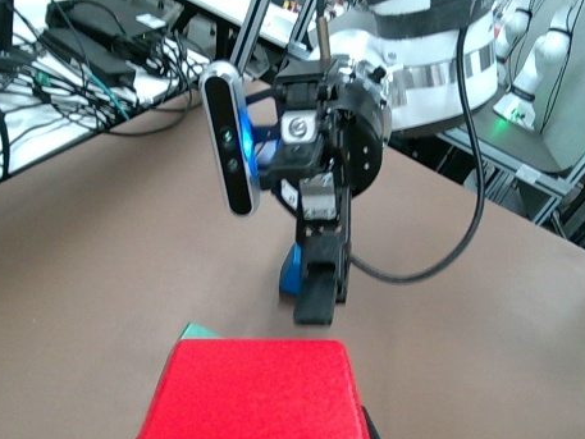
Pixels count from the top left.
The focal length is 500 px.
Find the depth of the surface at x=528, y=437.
66.4 centimeters
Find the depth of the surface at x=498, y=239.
122.0 centimeters
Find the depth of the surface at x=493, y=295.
96.8 centimeters
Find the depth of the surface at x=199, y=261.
69.3 centimeters
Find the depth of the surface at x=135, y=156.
85.3 centimeters
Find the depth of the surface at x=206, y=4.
208.6 centimeters
